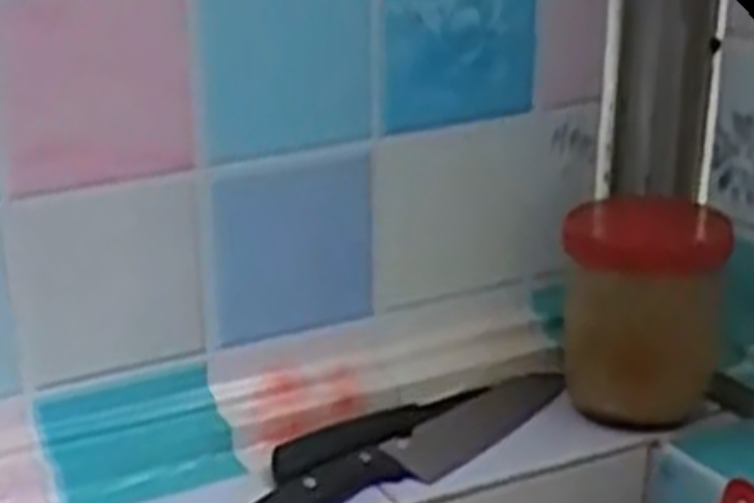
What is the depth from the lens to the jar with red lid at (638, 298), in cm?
69.8
